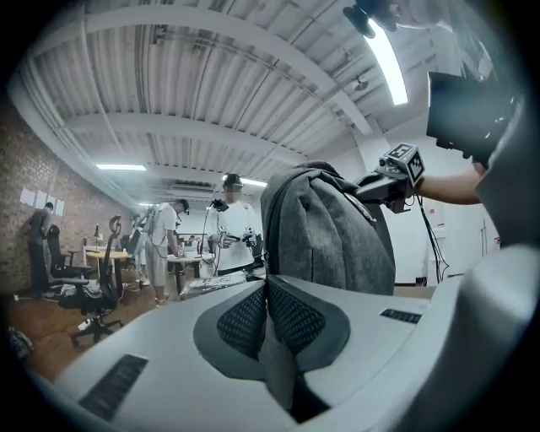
- deeper object, the bag near (330, 227) vs pixel (159, 183): pixel (159, 183)
- depth to pixel (335, 159) (meters): 2.55
- pixel (202, 197) vs pixel (333, 164) farther: pixel (202, 197)
- which nearer pixel (157, 250) or pixel (256, 148): pixel (157, 250)
- camera range to pixel (185, 126) (meters): 1.61
